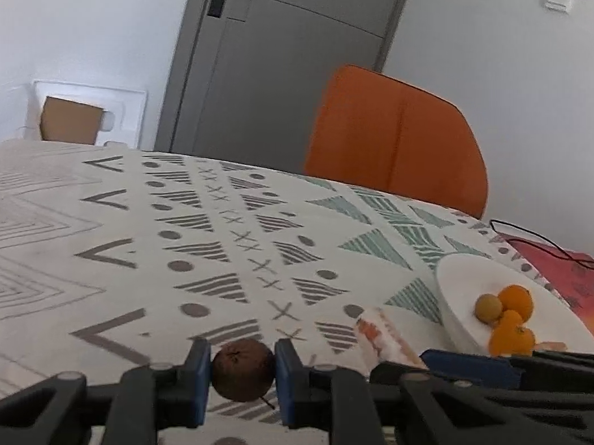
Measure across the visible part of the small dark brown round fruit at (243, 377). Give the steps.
True span ≈ 2.1 cm
Endpoints: (243, 339), (243, 402)
Span in the image = 402 - 339 = 63 px
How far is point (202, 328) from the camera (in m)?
0.25
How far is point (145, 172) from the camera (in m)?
0.42
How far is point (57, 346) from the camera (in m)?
0.20
